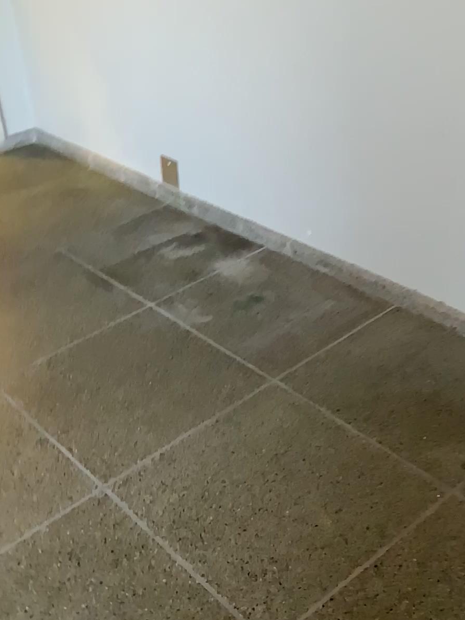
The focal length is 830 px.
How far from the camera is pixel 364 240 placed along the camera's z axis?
311 centimetres

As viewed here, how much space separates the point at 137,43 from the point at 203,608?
256 cm

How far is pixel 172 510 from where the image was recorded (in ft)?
7.60

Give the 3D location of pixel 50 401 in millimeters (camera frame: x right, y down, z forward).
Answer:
(-602, 301, 2771)

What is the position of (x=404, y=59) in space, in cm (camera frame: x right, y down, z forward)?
(55, -80, 262)

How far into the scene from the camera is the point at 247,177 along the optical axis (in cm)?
348

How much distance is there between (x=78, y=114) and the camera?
4.37 m

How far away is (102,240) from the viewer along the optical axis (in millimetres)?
3729

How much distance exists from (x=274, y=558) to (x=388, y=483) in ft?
1.32

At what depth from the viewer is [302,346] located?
9.58 ft

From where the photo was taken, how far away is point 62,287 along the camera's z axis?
3409mm

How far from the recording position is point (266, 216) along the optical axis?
3.48 m

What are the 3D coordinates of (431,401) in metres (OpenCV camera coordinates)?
(0.61, 0.28, 2.62)

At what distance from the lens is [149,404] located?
272 centimetres

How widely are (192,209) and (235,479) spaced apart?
1742mm

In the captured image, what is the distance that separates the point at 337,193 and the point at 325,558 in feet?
4.75

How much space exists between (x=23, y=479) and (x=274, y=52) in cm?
175
